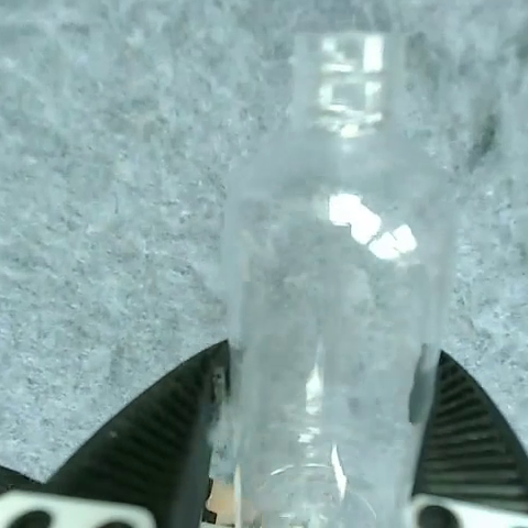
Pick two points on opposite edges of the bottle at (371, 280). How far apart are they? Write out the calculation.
Real size: about 7.0 cm
Edge pixels: (227, 280), (450, 280)
Size in the image = 450 - 227 = 223 px
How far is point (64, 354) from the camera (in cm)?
18.0
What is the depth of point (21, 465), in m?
0.21
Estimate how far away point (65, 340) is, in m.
0.18
